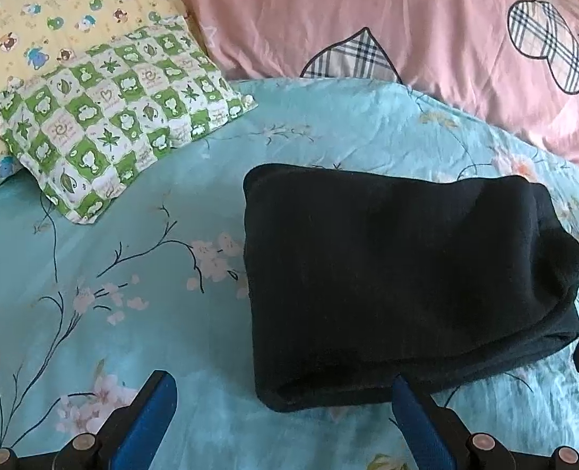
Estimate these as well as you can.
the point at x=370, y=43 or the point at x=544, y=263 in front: the point at x=544, y=263
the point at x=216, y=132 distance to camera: 0.476 m
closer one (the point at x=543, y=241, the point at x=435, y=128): the point at x=543, y=241
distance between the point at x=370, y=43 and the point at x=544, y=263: 0.472 m
